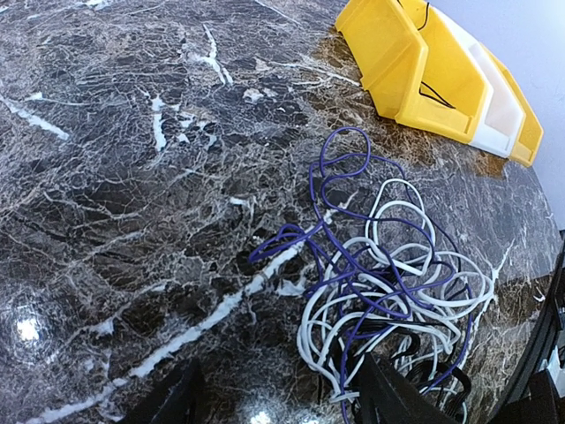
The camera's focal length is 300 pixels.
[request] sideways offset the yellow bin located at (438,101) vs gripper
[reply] 0.132m to the right to line up with the yellow bin located at (438,101).
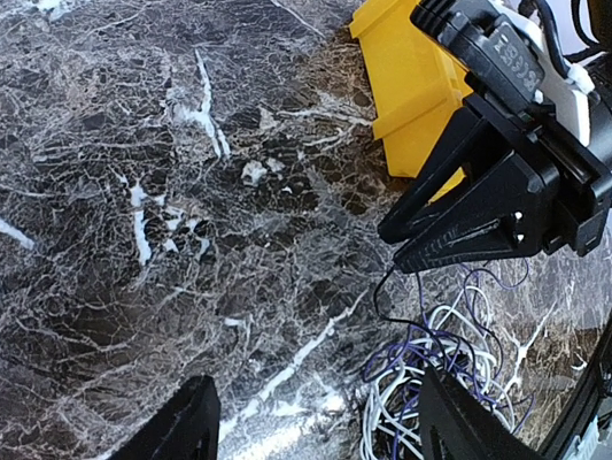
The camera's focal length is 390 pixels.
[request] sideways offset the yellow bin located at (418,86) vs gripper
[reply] 0.067m to the right to line up with the yellow bin located at (418,86).
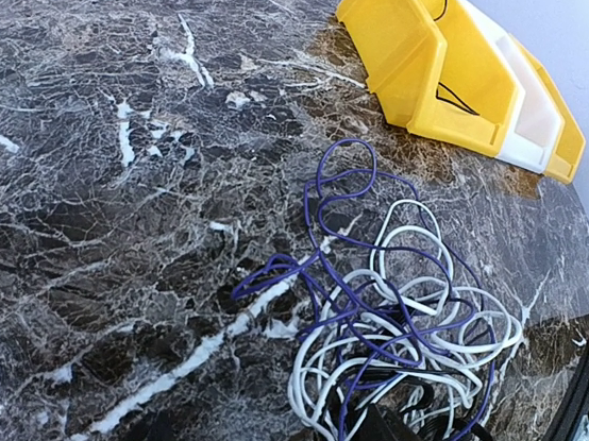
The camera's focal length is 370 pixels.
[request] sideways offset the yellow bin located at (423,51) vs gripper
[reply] 0.104m to the right to line up with the yellow bin located at (423,51).
